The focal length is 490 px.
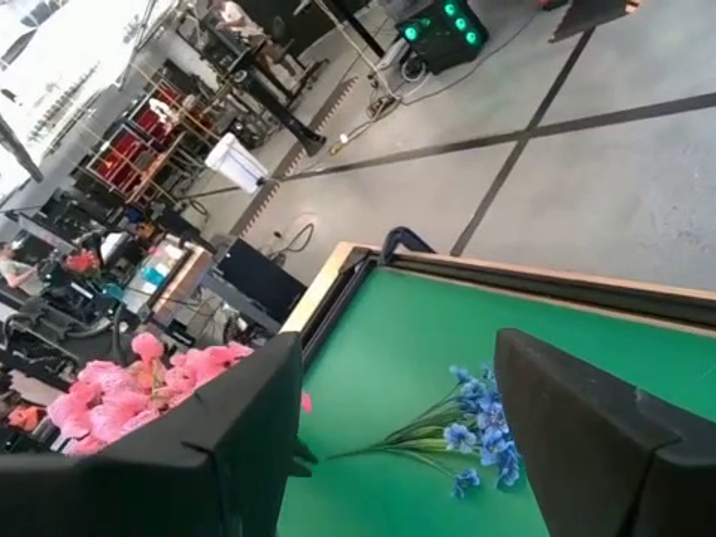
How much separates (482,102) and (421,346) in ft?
8.30

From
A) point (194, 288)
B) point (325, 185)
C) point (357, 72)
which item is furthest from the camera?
point (357, 72)

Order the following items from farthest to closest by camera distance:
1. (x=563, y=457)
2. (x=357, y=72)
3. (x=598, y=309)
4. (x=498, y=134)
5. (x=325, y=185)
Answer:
(x=357, y=72) → (x=325, y=185) → (x=498, y=134) → (x=598, y=309) → (x=563, y=457)

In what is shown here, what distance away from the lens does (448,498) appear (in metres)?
0.51

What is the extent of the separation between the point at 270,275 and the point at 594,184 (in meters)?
1.74

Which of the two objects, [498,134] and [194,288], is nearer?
[194,288]

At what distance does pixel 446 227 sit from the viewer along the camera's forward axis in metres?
2.35

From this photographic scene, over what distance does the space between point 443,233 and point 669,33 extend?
125.2cm

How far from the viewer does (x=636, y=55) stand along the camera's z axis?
208.0cm

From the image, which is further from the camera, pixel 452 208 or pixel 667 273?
pixel 452 208

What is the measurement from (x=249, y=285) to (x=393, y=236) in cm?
200.5

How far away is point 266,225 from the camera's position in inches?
176.92

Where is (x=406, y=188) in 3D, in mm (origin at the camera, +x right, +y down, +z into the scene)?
(292, -481, 2914)

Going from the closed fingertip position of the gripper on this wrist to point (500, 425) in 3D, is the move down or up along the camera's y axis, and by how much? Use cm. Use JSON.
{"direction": "down", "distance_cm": 14.7}

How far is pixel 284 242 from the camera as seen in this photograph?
12.663 ft

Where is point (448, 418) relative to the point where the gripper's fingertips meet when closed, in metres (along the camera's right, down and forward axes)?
(0.096, 0.158, 0.458)

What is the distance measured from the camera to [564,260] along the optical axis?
5.552 ft

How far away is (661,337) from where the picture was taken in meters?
0.43

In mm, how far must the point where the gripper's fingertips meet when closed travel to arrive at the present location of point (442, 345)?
552

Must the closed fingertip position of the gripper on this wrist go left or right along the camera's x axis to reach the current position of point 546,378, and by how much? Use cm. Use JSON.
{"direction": "right", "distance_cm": 2.1}

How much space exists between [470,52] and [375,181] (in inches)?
42.91

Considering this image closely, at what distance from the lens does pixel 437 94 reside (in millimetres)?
3431

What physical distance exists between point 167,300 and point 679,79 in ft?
6.97

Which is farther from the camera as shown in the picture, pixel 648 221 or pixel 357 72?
pixel 357 72

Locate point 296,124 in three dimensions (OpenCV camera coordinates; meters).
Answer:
(-0.584, -1.359, 4.547)

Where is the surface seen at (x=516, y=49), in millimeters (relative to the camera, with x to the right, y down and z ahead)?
(970, -1335, 2930)

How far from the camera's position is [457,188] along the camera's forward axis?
2499 mm
